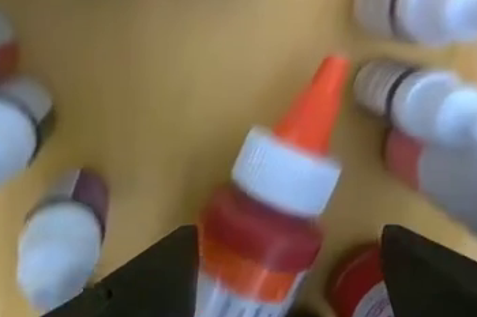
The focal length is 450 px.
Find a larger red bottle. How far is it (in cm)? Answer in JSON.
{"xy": [260, 236], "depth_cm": 10.9}
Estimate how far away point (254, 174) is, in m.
0.112
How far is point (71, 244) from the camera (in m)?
0.094
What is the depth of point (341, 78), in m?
0.114
